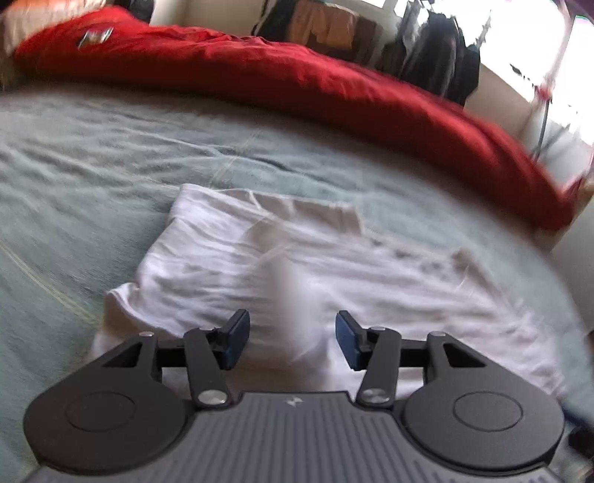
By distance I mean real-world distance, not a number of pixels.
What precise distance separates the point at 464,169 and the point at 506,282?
0.281m

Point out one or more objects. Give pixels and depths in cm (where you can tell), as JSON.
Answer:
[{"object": "long red duvet", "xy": [297, 82], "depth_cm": 42.2}, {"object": "blurred sleeve", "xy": [297, 297]}, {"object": "white long-sleeved shirt", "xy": [390, 268], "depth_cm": 23.0}]

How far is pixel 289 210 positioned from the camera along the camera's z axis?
9.77 inches

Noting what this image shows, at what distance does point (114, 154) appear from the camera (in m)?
0.258

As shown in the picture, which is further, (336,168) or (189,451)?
(336,168)

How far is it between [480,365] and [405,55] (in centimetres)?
178.5

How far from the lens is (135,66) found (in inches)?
15.82

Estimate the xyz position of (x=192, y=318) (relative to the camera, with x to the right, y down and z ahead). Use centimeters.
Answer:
(-5.1, 3.4, 12.8)

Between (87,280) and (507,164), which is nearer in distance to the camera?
(87,280)

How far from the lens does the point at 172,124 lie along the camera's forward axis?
13.43 inches

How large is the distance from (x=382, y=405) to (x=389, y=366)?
1.6 cm

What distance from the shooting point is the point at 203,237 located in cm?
18.8

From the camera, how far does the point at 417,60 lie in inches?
39.96

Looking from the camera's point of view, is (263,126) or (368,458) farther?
(263,126)

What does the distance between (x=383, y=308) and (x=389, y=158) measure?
1.118 feet

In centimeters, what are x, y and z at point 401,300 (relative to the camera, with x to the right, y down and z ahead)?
(8.6, 4.0, 20.5)

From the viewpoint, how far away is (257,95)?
1.426 ft

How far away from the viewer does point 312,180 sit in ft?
1.043
